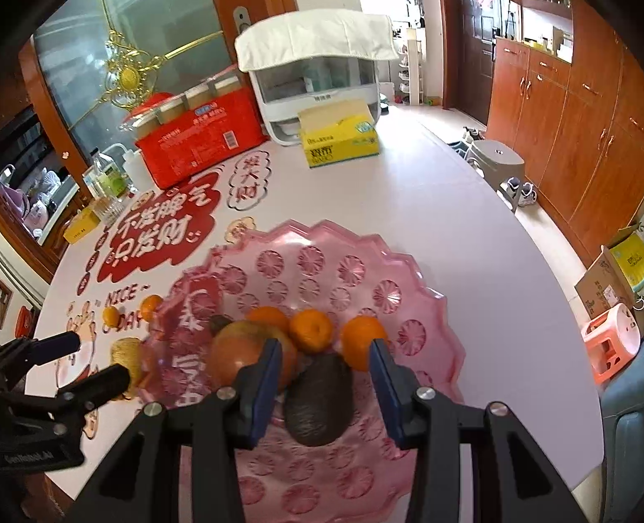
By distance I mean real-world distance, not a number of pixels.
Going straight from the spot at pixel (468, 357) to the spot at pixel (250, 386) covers 21.7 cm.
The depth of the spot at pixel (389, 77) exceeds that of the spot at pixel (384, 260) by 222.4 cm.
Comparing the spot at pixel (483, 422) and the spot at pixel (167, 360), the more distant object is the spot at pixel (167, 360).
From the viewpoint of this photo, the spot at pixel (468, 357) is 20.5 cm away.
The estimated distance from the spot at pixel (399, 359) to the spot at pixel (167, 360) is 21.1 cm.
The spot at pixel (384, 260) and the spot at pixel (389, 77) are 326.5 cm apart.
